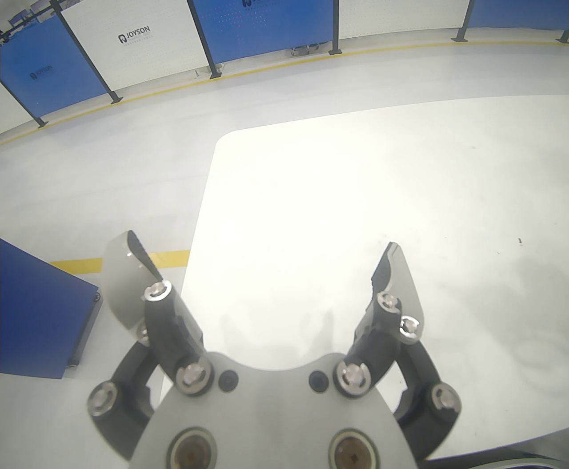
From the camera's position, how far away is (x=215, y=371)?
6.2 cm

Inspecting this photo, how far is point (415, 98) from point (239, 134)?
6.216 feet

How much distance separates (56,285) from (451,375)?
1340 mm

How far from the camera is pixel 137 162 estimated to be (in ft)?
6.086

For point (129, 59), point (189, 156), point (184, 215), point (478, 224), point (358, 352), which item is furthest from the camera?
point (129, 59)

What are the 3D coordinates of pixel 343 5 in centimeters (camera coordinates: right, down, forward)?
(69.7, -238.0, 203.5)

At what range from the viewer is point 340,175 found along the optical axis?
1.290 ft

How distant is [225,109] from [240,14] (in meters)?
1.098

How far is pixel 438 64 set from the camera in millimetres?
1962

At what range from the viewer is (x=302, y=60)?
2.497m

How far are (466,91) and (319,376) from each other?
100.33 inches

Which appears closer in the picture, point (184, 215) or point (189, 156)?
point (184, 215)

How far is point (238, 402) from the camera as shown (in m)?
0.055

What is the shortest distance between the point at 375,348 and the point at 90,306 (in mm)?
1428

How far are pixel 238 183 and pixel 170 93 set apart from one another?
122.89 inches

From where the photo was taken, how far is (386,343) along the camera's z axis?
0.223ft

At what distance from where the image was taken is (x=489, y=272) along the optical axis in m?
0.255

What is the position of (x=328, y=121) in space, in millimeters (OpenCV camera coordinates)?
(124, -270, 502)

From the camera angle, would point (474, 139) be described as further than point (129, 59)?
No

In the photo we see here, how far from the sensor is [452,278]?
0.851 feet

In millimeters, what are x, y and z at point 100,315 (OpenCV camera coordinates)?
(-936, 432, 1083)

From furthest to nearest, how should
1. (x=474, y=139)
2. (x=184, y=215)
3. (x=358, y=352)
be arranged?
(x=184, y=215) → (x=474, y=139) → (x=358, y=352)

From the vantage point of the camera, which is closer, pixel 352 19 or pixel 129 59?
pixel 352 19
